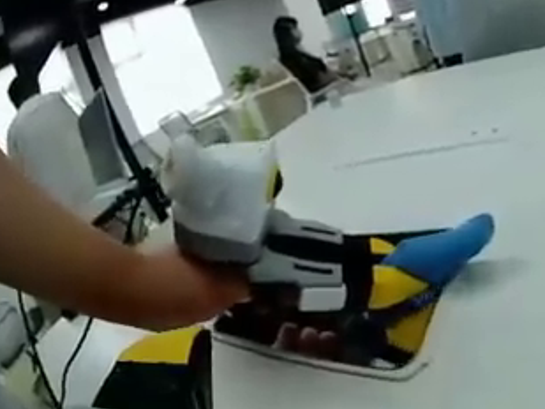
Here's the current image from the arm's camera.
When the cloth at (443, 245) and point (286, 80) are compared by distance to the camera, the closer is the cloth at (443, 245).
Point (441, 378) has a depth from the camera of 0.2 m.
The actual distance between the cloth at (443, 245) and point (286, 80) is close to 4.2 m.
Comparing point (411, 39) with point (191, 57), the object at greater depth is point (191, 57).
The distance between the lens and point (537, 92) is 0.5 m.
